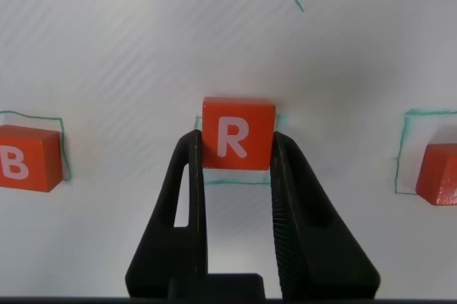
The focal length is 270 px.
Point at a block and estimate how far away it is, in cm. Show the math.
Pixel: (23, 156)
Opposite edges: (18, 187), (25, 128)
Span in pixels = sqrt((25 - 18)^2 + (187 - 128)^2) = 59 px
Physical span: about 3.1 cm
Distance = focal length * physical span / span in pixels = 270 * 3.1 / 59 = 14.2 cm
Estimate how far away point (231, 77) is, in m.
0.132
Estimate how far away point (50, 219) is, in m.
0.163
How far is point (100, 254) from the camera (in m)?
0.172
